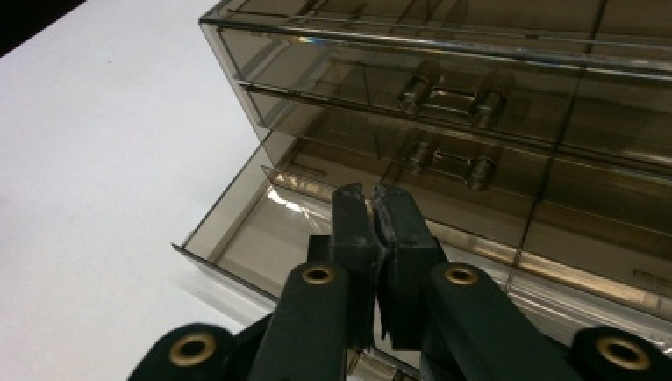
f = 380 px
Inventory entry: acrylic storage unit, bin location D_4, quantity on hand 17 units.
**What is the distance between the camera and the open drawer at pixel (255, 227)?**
22.4 cm

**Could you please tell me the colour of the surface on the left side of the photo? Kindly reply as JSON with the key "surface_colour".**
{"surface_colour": "white"}

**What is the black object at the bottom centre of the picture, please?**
It is a robotic gripper with two black fingers.

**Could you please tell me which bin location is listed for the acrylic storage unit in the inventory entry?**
The listed bin location is D_4.

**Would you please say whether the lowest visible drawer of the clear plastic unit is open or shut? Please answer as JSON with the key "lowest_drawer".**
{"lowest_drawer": "open"}

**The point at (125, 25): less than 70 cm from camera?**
yes

